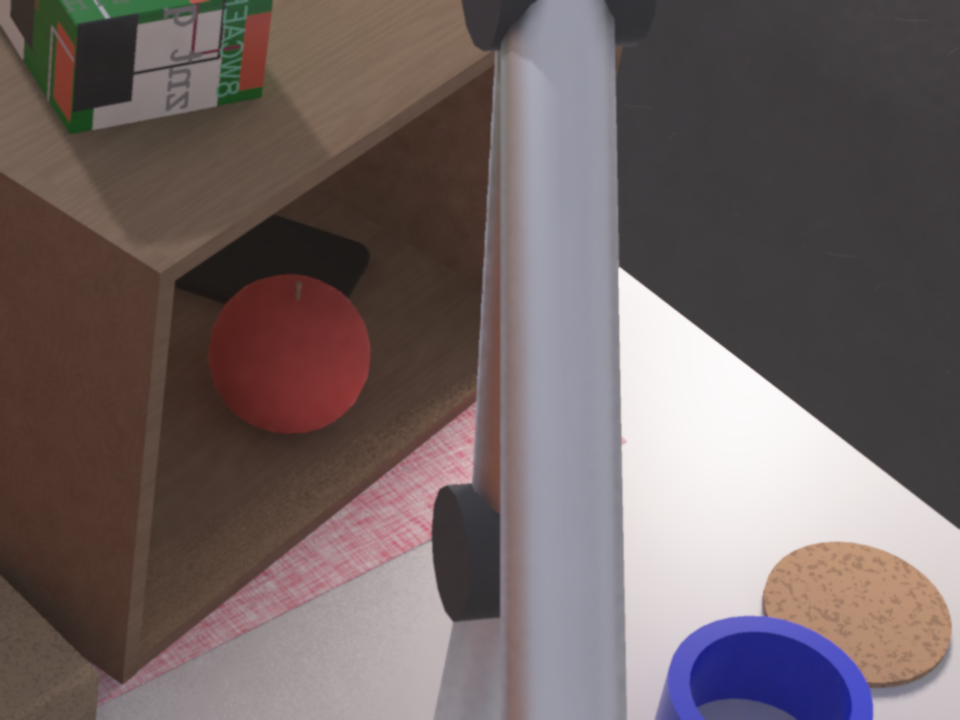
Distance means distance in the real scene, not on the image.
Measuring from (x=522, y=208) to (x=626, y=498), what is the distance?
18.49 inches

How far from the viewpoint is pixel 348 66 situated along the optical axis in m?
1.292

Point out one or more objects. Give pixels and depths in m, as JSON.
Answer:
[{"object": "coaster", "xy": [863, 608], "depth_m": 1.436}]

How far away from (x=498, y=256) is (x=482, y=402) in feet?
0.210

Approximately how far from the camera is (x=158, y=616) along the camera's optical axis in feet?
4.448

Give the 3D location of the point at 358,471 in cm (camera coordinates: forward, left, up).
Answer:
(144.7, 6.1, -5.6)

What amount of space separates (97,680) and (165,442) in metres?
0.180

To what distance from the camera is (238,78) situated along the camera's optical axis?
1250 mm

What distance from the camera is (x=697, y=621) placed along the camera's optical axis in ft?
4.654

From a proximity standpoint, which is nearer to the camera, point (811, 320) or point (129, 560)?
point (129, 560)

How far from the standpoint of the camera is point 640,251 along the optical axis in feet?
6.489

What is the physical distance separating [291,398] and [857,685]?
12.14 inches

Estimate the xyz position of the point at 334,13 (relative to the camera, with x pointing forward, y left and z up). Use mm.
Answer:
(1321, 67, 159)

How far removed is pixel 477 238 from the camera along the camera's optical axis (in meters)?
1.550

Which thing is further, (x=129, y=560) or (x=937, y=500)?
(x=937, y=500)

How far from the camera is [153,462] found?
1247 mm

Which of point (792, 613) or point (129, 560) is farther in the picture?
point (792, 613)

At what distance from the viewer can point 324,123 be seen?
125.8cm
